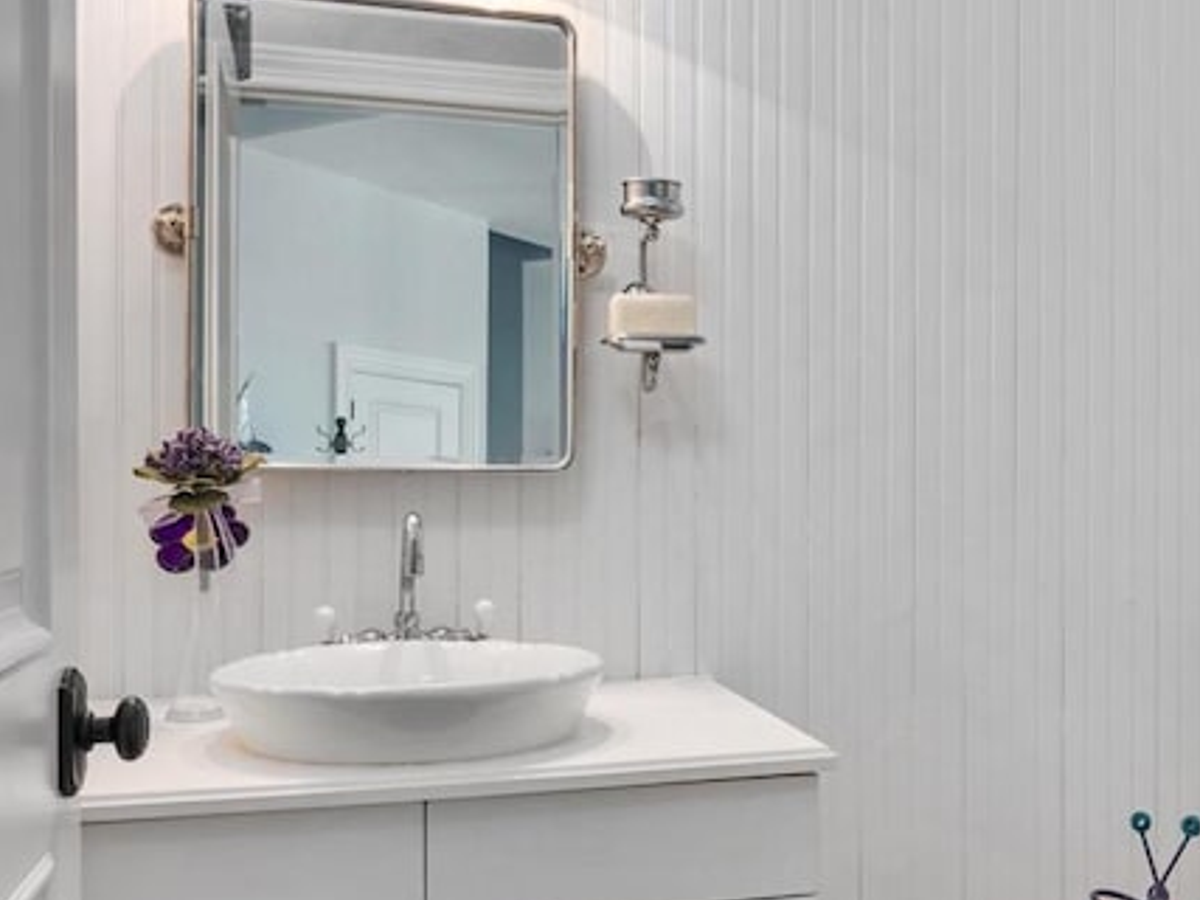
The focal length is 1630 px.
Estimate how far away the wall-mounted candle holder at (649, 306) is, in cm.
213.3
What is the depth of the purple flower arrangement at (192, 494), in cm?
187.9
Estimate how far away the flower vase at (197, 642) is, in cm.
198.6
